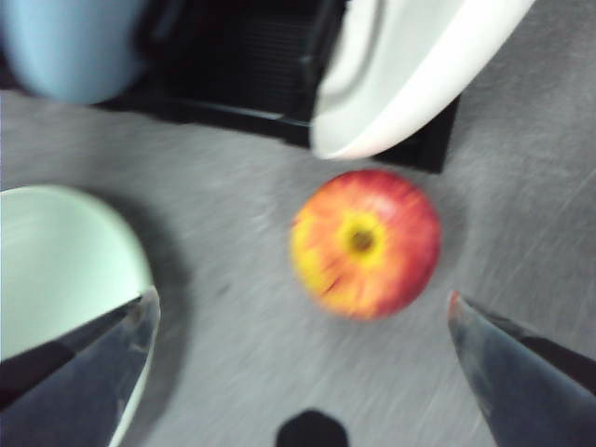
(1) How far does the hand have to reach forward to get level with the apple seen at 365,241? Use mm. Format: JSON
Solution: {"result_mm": 52}
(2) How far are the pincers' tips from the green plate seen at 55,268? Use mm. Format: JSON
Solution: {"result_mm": 218}
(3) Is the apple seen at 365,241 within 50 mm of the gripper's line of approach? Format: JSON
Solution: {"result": true}
